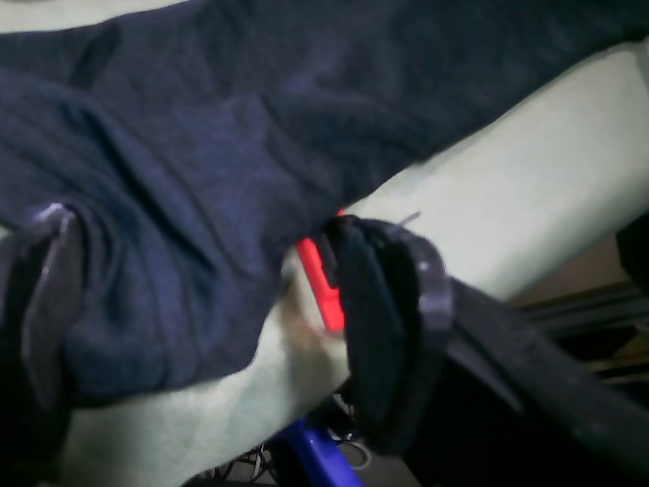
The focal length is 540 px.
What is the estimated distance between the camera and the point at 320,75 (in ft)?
0.507

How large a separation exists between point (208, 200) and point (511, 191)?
113 mm

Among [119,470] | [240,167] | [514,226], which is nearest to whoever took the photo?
[119,470]

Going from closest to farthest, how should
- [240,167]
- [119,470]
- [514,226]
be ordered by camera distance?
[119,470], [240,167], [514,226]

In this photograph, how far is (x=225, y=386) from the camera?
0.111 metres

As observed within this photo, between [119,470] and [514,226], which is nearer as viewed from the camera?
[119,470]

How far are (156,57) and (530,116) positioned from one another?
0.444 ft

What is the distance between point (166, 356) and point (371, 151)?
0.084 m

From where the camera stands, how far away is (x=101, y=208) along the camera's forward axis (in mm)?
105

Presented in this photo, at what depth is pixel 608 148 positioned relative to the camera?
0.764 feet

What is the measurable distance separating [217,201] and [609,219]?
0.166m

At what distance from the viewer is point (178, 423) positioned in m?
0.102

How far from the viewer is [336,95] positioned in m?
0.153

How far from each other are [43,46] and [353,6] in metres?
0.092

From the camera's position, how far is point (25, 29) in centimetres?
11.8

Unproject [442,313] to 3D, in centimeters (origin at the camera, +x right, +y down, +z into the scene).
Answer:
(1.5, 1.0, 7.7)

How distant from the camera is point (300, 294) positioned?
129 mm

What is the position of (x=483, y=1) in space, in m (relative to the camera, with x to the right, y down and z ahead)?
(0.052, -0.081, 0.206)

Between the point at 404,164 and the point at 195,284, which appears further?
the point at 404,164

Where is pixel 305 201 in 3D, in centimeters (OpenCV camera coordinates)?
(-0.5, -1.0, 13.4)

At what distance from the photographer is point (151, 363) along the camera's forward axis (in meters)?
0.096

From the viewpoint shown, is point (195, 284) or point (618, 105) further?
point (618, 105)

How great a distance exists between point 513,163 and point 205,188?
118 mm
